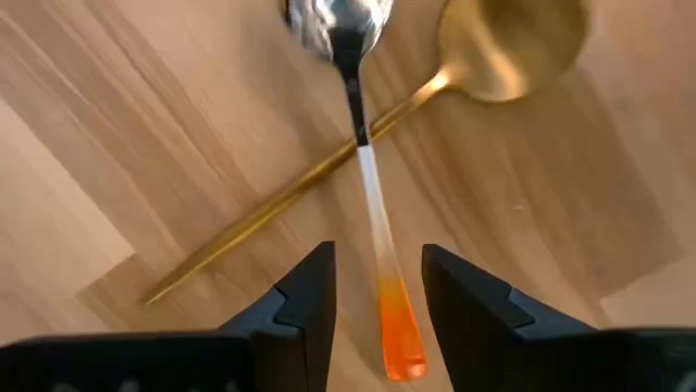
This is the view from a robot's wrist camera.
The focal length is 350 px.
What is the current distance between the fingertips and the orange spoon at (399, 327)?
The fingertips are 3.4 centimeters from the orange spoon at (399, 327).

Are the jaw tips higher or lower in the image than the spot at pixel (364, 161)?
In the image, the jaw tips appear lower than the spot at pixel (364, 161).

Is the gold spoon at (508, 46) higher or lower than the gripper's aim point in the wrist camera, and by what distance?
Looks like 6.1 centimeters up.

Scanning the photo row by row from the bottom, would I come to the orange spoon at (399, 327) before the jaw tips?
Yes.

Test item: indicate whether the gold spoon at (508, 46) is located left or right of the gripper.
The gold spoon at (508, 46)? right.

